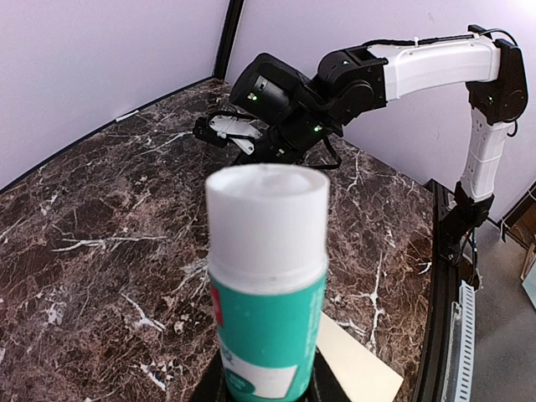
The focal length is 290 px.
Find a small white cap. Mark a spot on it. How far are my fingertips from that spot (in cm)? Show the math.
Where the fingertips would meet: pixel (267, 354), depth: about 9.2 cm
Small white cap: pixel (266, 208), depth: about 4.0 cm
Forward = object depth - fingertip depth = 4.0 - 9.2 = -5.2 cm
Right of the fingertips: about -0.2 cm
Down from the fingertips: about -5.3 cm
Total distance = sqrt(forward^2 + right^2 + down^2) = sqrt((-5.2)^2 + (-0.2)^2 + (-5.3)^2) = 7.4 cm
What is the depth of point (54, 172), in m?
0.407
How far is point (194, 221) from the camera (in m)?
0.426
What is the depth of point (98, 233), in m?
0.363
